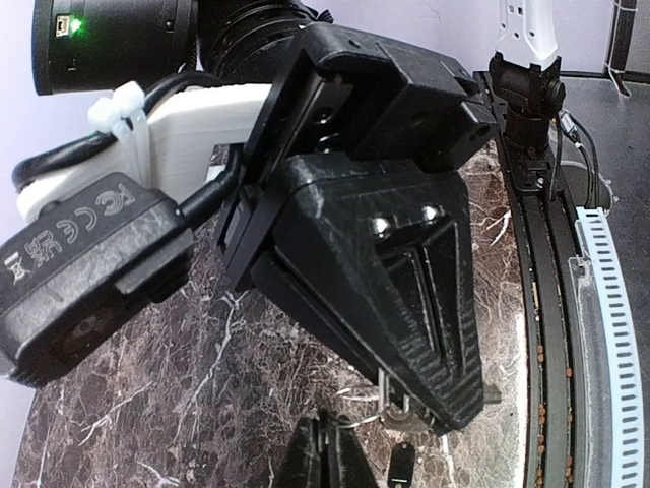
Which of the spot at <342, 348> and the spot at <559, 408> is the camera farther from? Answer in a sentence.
The spot at <559, 408> sits farther back.
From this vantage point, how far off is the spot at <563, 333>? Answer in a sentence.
The spot at <563, 333> sits about 0.279 meters away.
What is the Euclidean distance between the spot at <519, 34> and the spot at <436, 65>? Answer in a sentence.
I'd say 0.313 meters.
